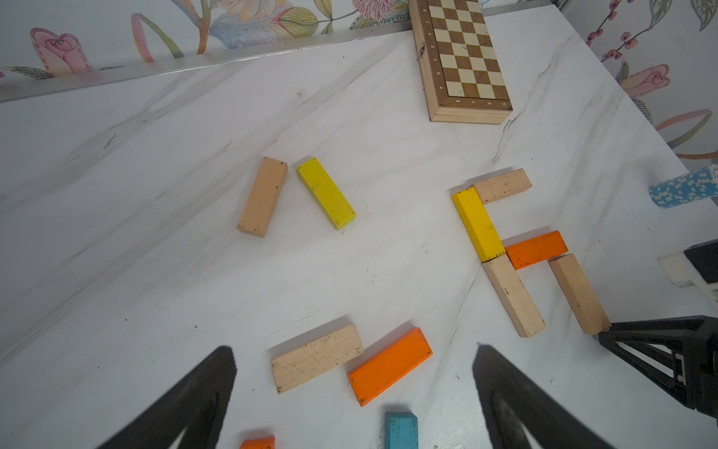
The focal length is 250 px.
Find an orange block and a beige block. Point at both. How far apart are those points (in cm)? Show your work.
Orange block: pixel (390, 365), depth: about 25.6 cm
Beige block: pixel (330, 351), depth: about 25.2 cm
Gap across the image: about 6.2 cm
Depth gap = 25.6 - 25.2 = 0.4 cm
Total distance = sqrt(gap across the image^2 + depth gap^2) = sqrt(6.2^2 + 0.4^2) = 6.2 cm
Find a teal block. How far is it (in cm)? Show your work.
Position in the image: (402, 423)
Opposite edges: (385, 430), (417, 430)
Size in pixels = 417 - 385 = 32 px
Physical size: about 3.2 cm
Depth = focal length * physical size / size in pixels = 250 * 3.2 / 32 = 25.0 cm
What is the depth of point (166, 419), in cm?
6.3
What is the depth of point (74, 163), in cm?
28.5
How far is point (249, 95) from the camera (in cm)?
34.9
